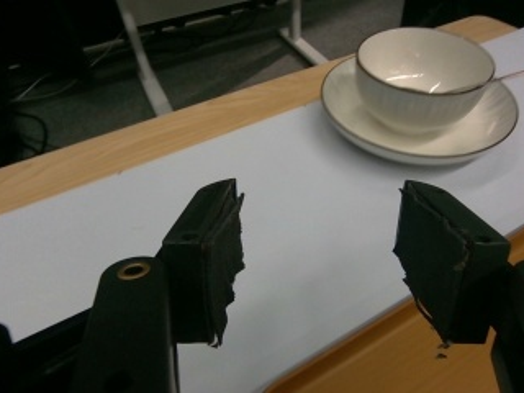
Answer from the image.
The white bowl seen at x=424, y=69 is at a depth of 34.8 centimeters.
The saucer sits 32.5 centimeters from the camera.
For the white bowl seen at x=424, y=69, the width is 11.0 centimeters.
